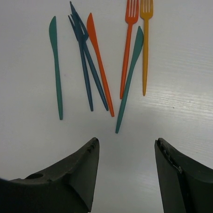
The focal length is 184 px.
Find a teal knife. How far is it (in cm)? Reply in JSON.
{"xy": [56, 69], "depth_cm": 32.8}
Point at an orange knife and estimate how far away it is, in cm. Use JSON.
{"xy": [100, 61], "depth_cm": 32.0}
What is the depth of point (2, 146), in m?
0.347
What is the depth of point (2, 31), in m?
0.341
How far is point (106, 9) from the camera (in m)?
0.319
